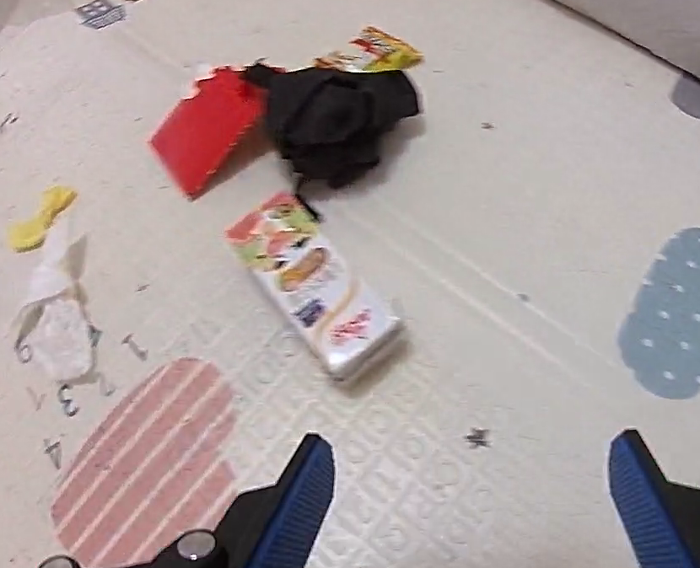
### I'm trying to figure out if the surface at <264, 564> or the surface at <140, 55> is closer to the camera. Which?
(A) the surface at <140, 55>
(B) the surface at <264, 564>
(B) the surface at <264, 564>

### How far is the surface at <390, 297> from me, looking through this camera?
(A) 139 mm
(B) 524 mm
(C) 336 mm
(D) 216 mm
(C) 336 mm

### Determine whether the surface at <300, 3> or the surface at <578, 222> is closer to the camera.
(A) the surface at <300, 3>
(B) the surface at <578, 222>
(B) the surface at <578, 222>

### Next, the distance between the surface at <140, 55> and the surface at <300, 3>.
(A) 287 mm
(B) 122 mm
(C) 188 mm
(C) 188 mm

